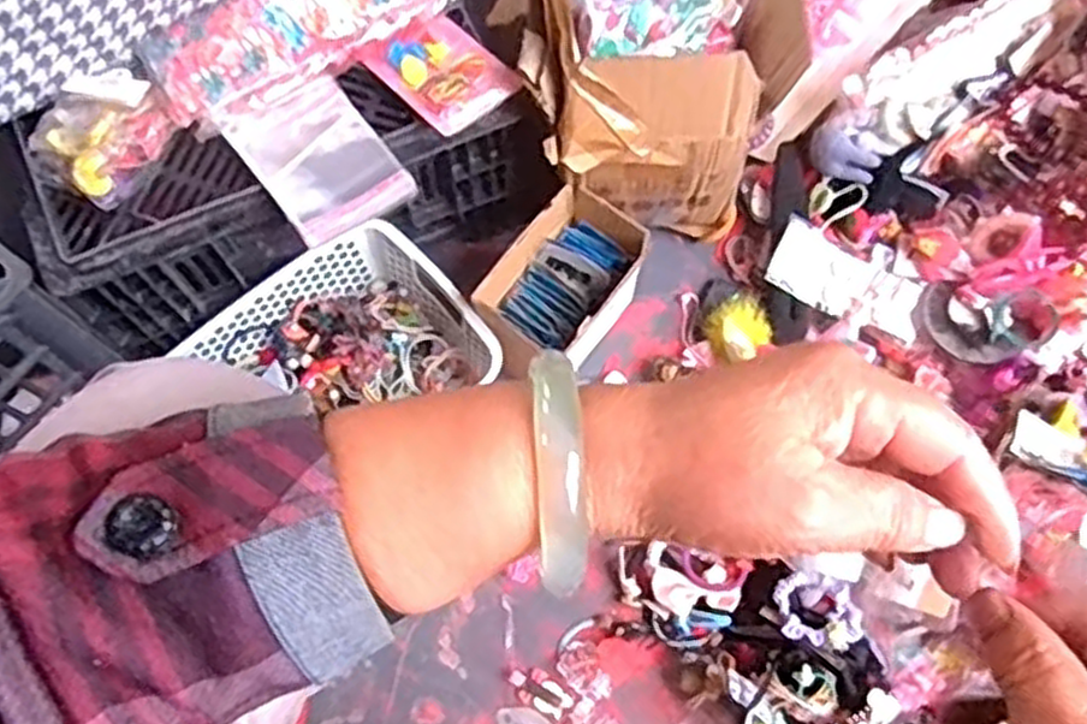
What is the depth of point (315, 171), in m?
0.678
